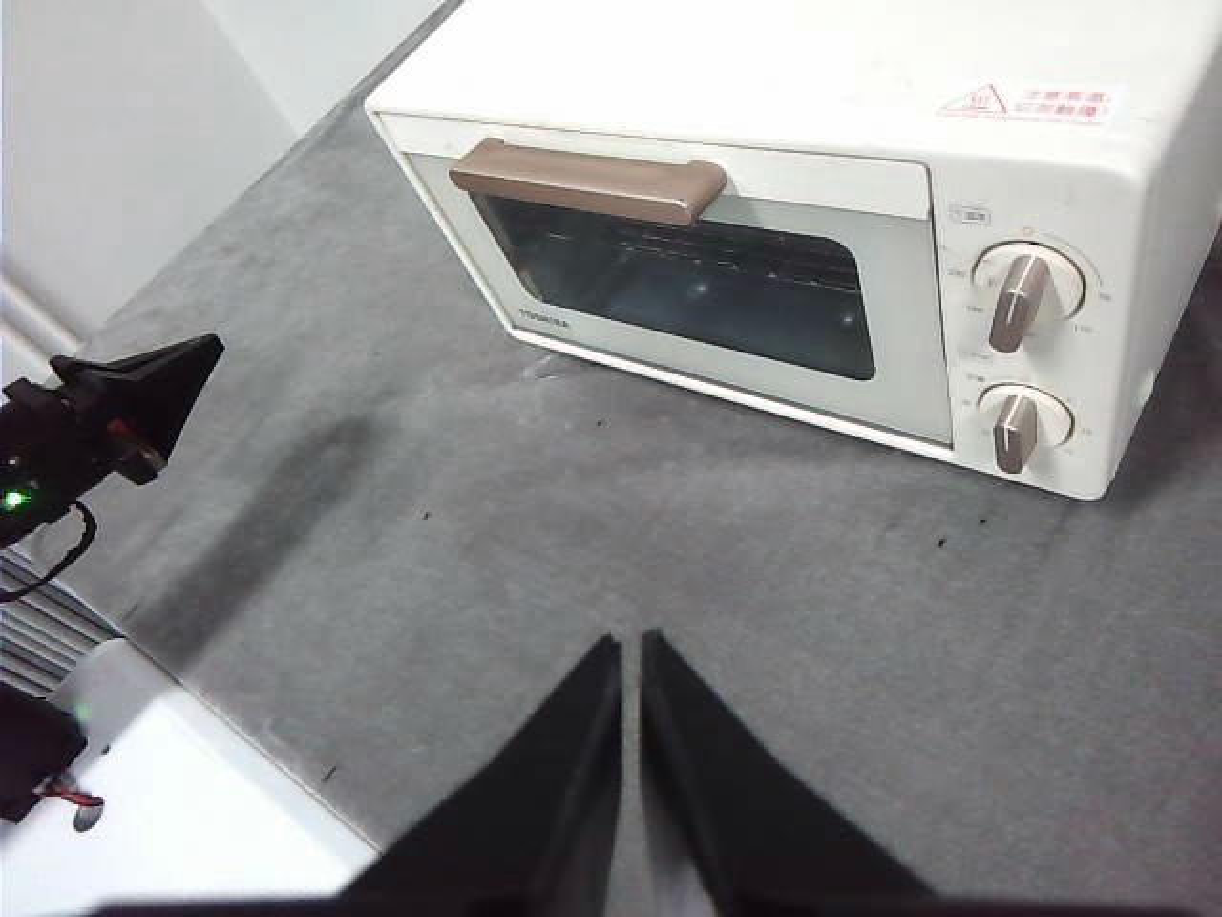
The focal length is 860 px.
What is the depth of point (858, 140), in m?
0.289
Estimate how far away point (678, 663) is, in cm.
10.6
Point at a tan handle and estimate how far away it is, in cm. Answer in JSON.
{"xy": [659, 191], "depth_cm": 33.4}
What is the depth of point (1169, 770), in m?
0.332
